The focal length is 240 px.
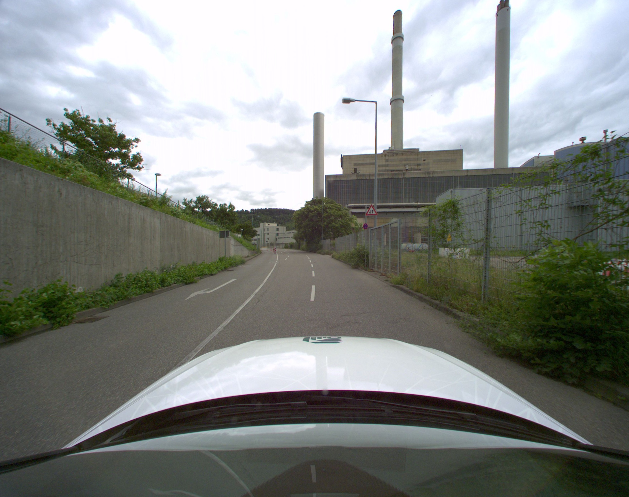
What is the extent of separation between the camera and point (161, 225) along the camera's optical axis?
446 inches

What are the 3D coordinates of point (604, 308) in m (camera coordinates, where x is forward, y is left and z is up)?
(2.77, -3.36, -0.72)

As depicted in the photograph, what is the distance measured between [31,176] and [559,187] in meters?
10.8

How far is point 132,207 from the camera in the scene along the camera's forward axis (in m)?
9.25

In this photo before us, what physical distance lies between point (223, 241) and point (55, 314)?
18092 millimetres

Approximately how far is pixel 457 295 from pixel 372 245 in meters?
9.36

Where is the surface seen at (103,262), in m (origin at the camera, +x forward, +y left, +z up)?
(7.86, 7.20, -0.50)

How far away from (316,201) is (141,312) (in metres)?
48.8

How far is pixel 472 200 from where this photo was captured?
5.51 meters

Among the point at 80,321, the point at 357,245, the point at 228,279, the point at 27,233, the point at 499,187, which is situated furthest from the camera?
the point at 357,245

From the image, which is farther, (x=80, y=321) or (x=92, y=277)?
(x=92, y=277)

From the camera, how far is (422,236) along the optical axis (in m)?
7.95

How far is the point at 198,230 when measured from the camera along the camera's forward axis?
53.8 feet

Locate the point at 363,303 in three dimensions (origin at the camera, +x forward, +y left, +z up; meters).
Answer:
(6.39, -1.21, -1.52)

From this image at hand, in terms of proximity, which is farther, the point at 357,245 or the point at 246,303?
the point at 357,245

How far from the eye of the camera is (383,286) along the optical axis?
30.2 feet

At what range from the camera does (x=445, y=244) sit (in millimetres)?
6612

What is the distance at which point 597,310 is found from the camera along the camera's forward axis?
9.15ft

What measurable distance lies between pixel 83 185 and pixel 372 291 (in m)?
9.88

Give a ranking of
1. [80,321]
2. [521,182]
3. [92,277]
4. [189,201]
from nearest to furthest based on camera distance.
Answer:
[521,182] → [80,321] → [92,277] → [189,201]

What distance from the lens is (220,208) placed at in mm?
39539

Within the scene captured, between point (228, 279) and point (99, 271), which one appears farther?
point (228, 279)

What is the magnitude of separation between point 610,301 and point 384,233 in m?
9.90
